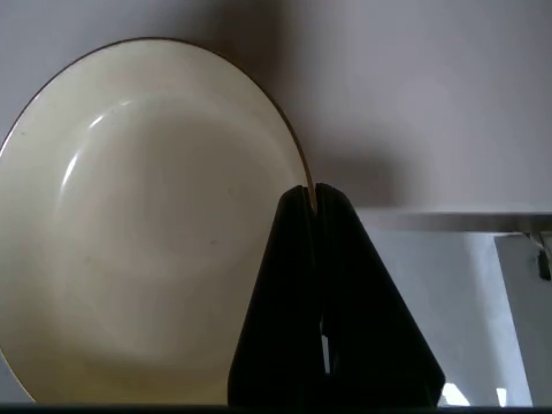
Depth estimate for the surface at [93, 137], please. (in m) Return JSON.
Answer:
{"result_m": 0.177}
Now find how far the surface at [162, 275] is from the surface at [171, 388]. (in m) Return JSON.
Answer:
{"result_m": 0.048}
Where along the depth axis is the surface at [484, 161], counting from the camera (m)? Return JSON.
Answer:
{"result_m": 0.169}
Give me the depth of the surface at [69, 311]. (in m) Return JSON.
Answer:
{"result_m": 0.174}
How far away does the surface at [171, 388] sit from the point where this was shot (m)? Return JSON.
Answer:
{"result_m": 0.160}
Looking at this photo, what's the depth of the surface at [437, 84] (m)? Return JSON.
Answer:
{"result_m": 0.175}
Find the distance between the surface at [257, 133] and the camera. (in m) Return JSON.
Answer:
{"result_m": 0.156}
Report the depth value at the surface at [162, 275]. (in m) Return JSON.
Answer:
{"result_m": 0.172}
